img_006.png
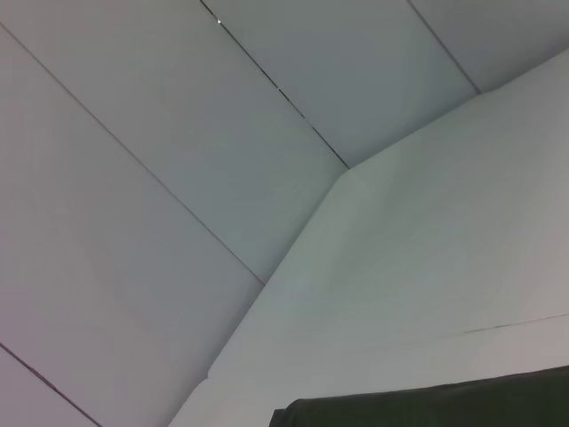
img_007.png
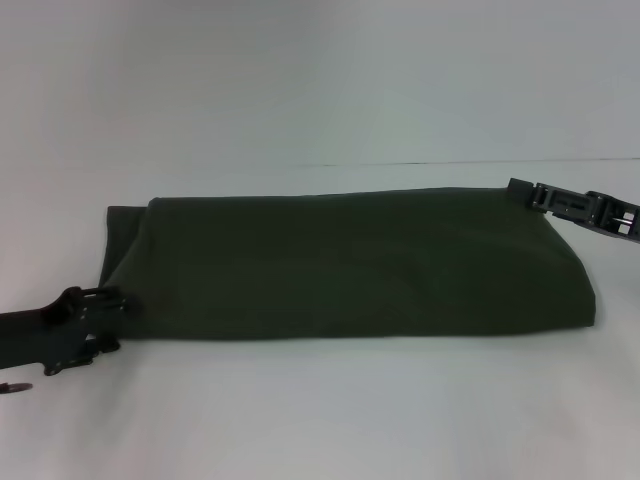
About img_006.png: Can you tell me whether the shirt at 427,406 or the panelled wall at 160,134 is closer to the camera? The shirt
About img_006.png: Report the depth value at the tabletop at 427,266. About 64.6 centimeters
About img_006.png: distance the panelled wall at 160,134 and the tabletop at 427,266 About 60.7 centimeters
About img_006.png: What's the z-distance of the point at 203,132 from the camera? About 109.2 centimeters
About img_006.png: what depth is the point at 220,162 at About 109.9 centimeters
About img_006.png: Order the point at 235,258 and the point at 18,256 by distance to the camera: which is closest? The point at 18,256
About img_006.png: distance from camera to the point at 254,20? About 110.9 centimeters
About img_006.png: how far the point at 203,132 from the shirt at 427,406 About 76.9 centimeters
